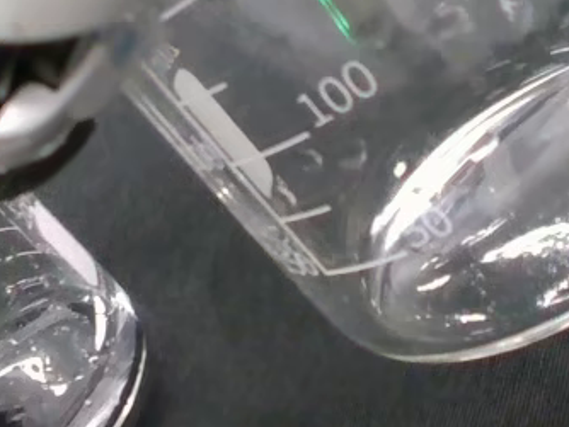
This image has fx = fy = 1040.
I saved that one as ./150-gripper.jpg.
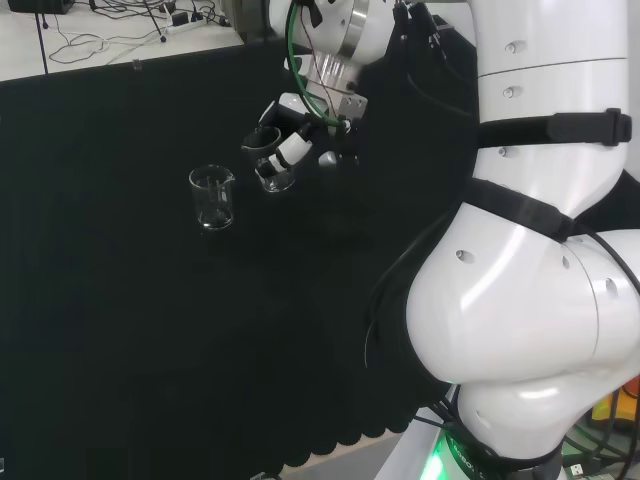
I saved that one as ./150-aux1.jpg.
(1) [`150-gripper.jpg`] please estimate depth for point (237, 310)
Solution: approximately 21.6 cm
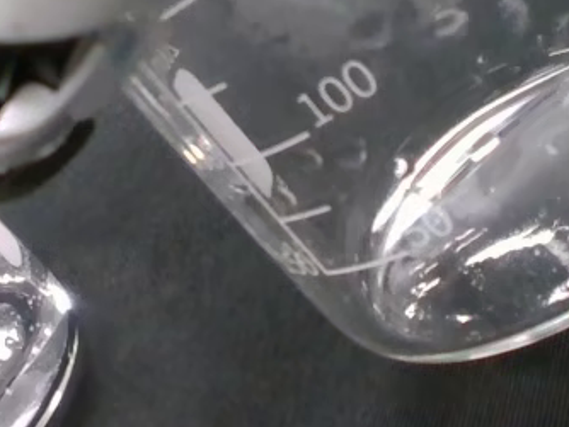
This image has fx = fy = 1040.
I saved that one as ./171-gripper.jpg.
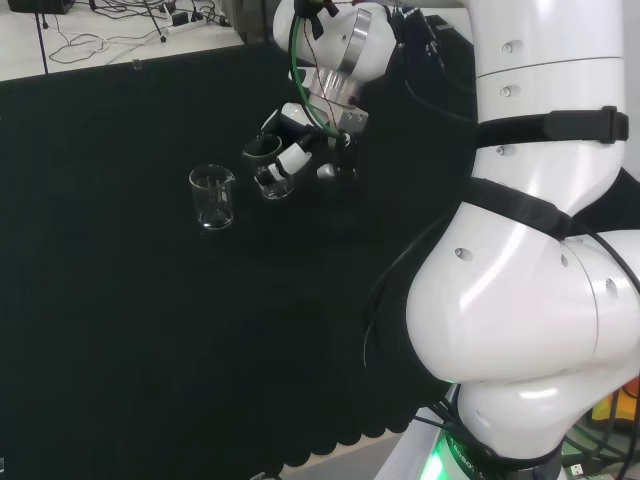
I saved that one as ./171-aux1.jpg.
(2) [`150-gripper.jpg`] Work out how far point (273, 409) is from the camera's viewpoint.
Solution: approximately 19.3 cm
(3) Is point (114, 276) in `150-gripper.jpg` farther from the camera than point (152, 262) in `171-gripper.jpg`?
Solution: yes
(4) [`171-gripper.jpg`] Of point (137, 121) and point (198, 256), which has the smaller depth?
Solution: point (198, 256)
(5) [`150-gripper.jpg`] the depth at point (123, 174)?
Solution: approximately 27.3 cm
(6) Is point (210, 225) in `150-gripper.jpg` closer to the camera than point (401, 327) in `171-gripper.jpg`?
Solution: no
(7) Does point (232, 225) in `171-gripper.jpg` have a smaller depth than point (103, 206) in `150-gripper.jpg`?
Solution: yes
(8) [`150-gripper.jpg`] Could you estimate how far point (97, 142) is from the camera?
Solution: approximately 29.1 cm
